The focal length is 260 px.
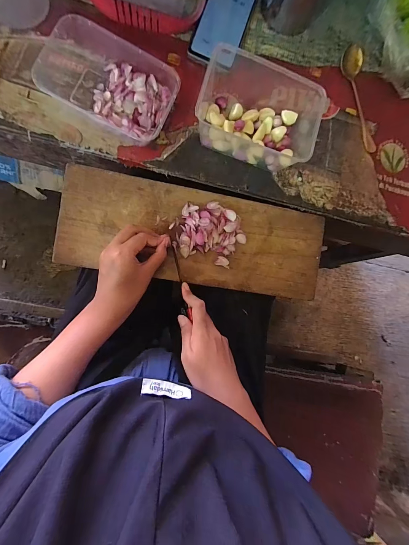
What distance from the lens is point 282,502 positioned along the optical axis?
0.678 ft

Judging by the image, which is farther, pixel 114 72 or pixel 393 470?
pixel 393 470

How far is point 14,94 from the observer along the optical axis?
37.6 centimetres

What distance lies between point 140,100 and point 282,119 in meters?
0.222

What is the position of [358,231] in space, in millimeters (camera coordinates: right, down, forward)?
(460, -121, 803)

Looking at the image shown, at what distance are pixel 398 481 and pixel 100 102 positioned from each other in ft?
5.505

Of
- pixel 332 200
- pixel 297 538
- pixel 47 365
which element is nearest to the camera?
pixel 297 538

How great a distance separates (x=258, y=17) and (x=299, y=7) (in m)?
0.065

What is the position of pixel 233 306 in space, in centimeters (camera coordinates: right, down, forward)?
(5.0, 6.1, 45.4)

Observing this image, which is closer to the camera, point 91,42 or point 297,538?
point 297,538

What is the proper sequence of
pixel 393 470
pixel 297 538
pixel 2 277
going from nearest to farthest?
pixel 297 538 < pixel 2 277 < pixel 393 470

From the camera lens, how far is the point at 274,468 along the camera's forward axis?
228mm

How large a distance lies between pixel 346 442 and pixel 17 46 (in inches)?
38.17

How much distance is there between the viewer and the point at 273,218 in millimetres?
441

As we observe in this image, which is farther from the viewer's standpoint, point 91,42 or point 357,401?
point 357,401

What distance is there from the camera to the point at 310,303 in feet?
3.718

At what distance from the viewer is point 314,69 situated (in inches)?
18.84

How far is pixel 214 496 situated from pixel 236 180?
40.3 cm

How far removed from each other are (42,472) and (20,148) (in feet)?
1.711

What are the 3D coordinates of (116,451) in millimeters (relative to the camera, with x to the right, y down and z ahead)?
(-67, 138, 191)

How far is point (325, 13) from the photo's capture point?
0.492 metres

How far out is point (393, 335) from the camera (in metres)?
1.207

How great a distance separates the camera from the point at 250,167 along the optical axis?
17.26 inches
